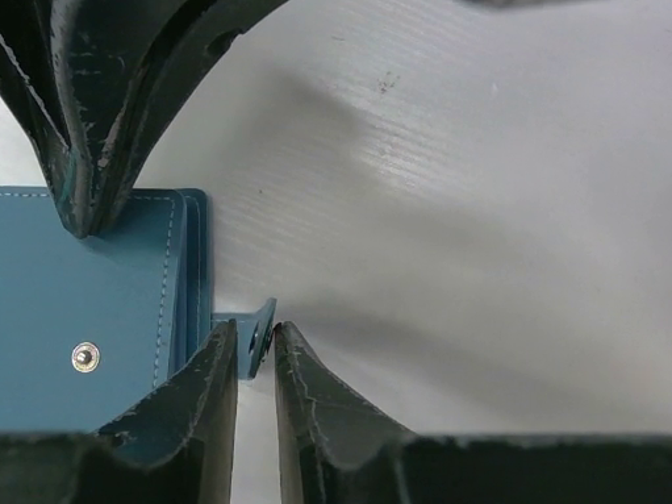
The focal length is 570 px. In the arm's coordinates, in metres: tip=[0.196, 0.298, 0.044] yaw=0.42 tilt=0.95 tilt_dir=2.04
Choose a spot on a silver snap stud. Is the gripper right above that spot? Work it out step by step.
Silver snap stud: at (87, 354)
Going straight down, the gripper lands at: (262, 326)
Offset right in the image ≈ -0.052 m
Offset up in the image ≈ -0.008 m
Image right, in the arm's axes = (cos(yaw), sin(yaw)) = (cos(0.42), sin(0.42)) = (0.913, 0.408)
Image up, in the arm's axes = (-sin(yaw), cos(yaw)) = (-0.408, 0.913)
Move = offset right × image right + offset up × image up = -0.052 × (0.913, 0.408) + (-0.008) × (-0.408, 0.913) = (-0.044, -0.029) m
New position = tip + move = (0.196, 0.298) + (-0.044, -0.029) = (0.152, 0.269) m
Length of the move = √((-0.044)² + (-0.029)²) = 0.053 m
Lined up (within 0.02 m)? 0.053 ≥ 0.02, so no
